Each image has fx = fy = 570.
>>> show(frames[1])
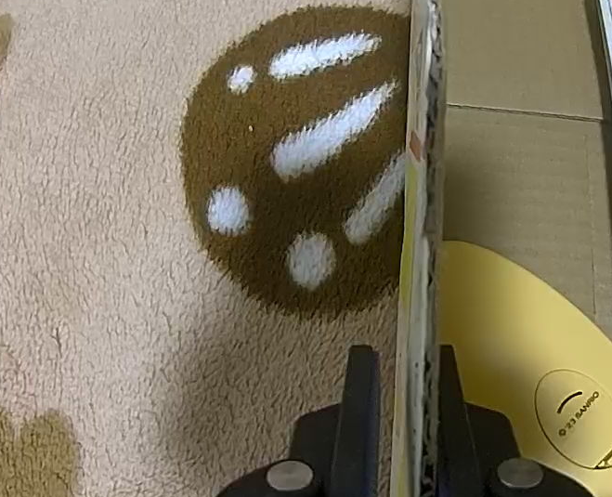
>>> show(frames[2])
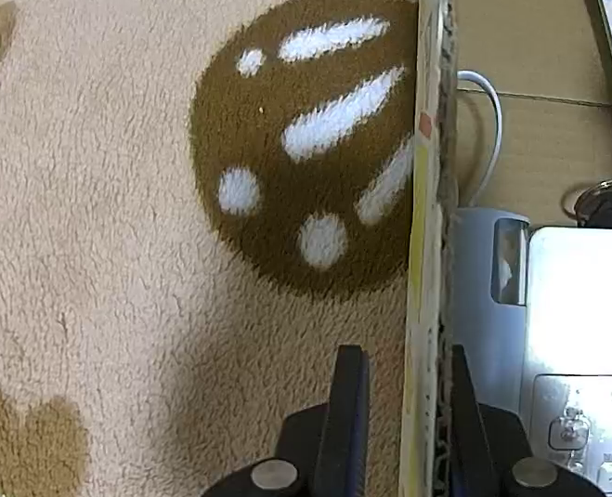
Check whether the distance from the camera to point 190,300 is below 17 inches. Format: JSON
{"value": true}
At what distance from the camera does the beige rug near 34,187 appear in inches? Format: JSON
{"value_in": 8.4}
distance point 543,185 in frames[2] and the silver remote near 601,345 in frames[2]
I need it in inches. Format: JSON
{"value_in": 2.7}
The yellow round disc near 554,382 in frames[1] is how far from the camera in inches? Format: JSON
{"value_in": 6.6}
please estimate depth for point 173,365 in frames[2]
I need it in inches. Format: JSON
{"value_in": 7.4}
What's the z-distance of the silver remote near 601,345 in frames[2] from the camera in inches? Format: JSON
{"value_in": 5.7}
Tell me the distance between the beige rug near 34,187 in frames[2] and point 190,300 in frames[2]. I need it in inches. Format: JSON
{"value_in": 3.3}
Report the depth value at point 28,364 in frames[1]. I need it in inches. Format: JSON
{"value_in": 7.7}
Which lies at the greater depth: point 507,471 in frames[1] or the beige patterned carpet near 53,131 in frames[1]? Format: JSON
{"value": "beige patterned carpet near 53,131 in frames[1]"}
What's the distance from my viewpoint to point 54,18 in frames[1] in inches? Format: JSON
{"value_in": 9.6}
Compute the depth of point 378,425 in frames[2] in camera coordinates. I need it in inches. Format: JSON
{"value_in": 7.0}
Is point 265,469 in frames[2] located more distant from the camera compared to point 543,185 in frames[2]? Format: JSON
{"value": false}
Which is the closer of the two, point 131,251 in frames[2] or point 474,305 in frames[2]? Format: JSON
{"value": "point 474,305 in frames[2]"}
